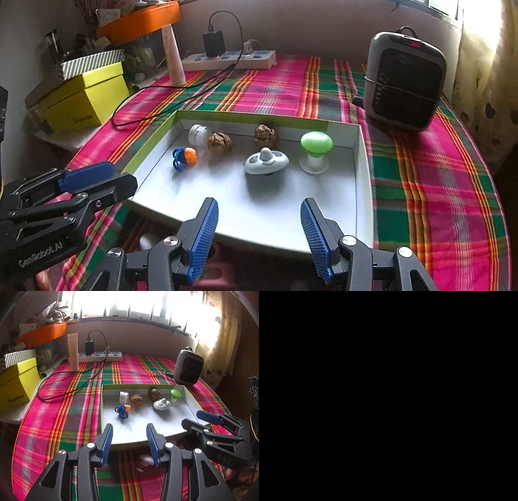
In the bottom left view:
Measured from the camera, the black charger near column 89, row 347 is 37.8 cm away.
Comparing the point at column 100, row 336 with the point at column 158, row 465, the object at greater depth is the point at column 100, row 336.
Comparing the point at column 180, row 402 and the brown wrinkled walnut near column 136, row 399, the smaller distance from the camera belongs to the brown wrinkled walnut near column 136, row 399.
The camera is separated from the point at column 146, row 333 by 49.4 cm.
Along the camera's viewing axis, the small white ribbed cap near column 124, row 396 is 22.0 cm out.
From the viewpoint of this photo, the point at column 114, row 347 is 51.9 cm away.
The distance from the camera to the point at column 99, row 344 is 48.6 cm.
